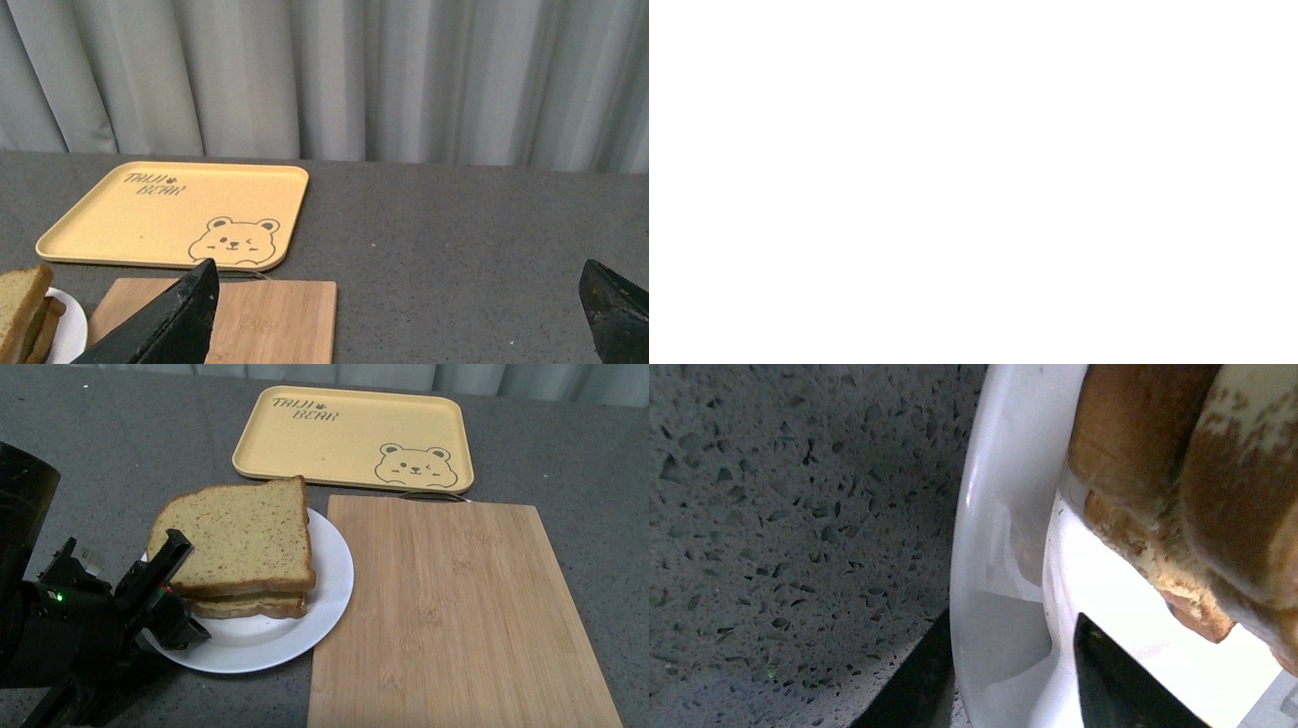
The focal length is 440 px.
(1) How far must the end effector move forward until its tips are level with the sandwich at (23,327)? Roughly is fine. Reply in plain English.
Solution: Approx. 0.17 metres.
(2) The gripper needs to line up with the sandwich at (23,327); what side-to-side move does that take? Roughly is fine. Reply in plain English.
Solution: Looks like 0.28 metres to the left.
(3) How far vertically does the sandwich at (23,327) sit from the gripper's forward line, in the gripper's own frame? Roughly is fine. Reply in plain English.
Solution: Looks like 0.22 metres down.
